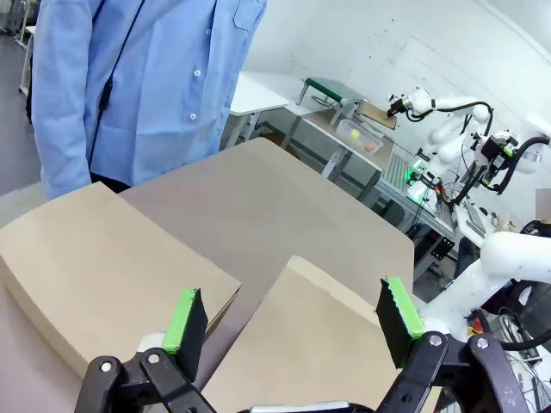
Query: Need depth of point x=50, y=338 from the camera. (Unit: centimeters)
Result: about 26.2 cm
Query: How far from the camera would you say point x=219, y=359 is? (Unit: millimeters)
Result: about 377 mm
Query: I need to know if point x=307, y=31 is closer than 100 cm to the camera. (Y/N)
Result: N
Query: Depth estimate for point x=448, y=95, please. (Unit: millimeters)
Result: about 2467 mm
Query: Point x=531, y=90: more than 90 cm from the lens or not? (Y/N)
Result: Y
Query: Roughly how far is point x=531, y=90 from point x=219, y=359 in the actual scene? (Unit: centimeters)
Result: about 326.8 cm
